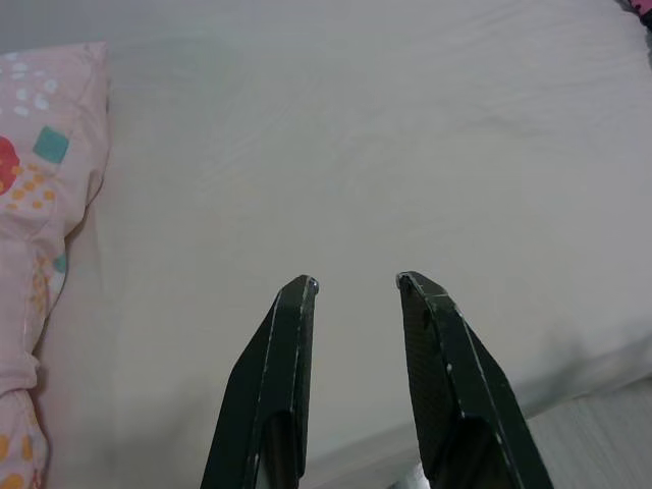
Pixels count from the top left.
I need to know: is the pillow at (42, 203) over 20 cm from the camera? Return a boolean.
true

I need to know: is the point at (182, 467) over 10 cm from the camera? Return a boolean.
true

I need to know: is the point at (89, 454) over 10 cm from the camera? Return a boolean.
true

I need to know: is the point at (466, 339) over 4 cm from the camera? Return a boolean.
true

